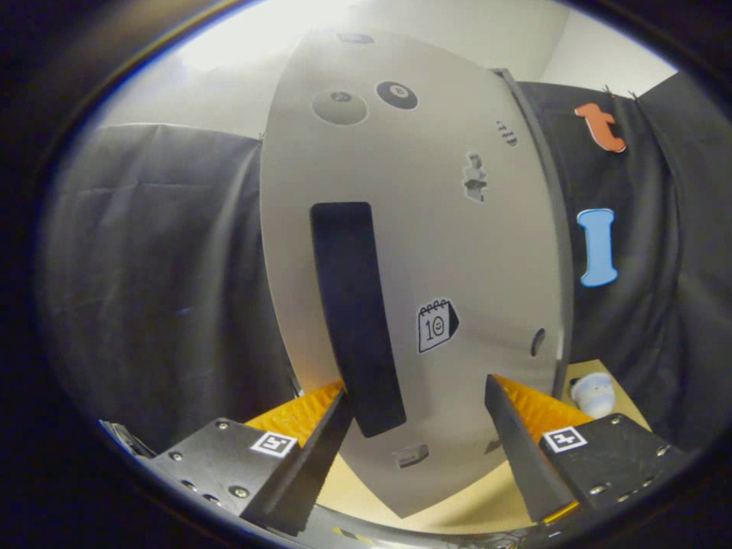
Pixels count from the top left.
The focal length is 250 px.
What's the distance from my viewpoint to the point at (209,232)? Tell me briefly.

About 33.9 inches from the camera.

What's the distance from my viewpoint to the point at (540,179)? Tell me briefly.

About 10.6 inches from the camera.

What's the distance from my viewpoint to the point at (599,235)? Tell me briefly.

About 22.5 inches from the camera.

What's the distance from my viewpoint to the point at (235,376)? Tell me briefly.

About 34.6 inches from the camera.

